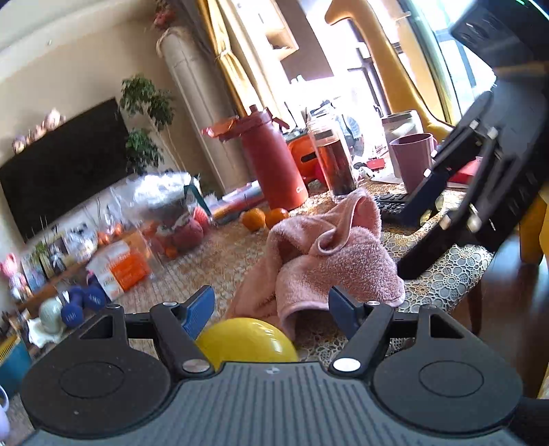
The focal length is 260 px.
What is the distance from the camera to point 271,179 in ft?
1.859

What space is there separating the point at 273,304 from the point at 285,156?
1.246ft

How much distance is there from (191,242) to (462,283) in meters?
0.569

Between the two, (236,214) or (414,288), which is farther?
(236,214)

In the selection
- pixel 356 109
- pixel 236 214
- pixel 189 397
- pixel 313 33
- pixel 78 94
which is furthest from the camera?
pixel 356 109

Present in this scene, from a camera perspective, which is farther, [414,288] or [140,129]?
[140,129]

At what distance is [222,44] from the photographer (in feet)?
4.654

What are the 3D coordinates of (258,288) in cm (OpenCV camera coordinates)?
(-1.4, 6.5, 27.8)

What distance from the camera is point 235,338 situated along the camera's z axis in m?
0.124

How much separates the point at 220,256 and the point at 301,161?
33.7 centimetres

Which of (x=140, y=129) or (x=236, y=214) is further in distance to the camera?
(x=140, y=129)

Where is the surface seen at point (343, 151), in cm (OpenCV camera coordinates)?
(13.6, -14.6, 45.9)

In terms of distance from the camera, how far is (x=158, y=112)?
1.613 metres

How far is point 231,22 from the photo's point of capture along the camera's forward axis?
4.496 ft

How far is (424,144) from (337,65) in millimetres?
2234

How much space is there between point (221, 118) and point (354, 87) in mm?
1465

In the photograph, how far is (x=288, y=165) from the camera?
22.22 inches

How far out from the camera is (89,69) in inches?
54.48

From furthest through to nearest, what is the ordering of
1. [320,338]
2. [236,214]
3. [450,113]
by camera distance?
1. [450,113]
2. [236,214]
3. [320,338]

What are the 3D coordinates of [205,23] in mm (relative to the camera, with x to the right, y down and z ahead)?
(-465, -1447, 1336)

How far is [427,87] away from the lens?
2.783 feet

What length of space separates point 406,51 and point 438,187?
3.591ft

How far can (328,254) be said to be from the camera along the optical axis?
225 mm
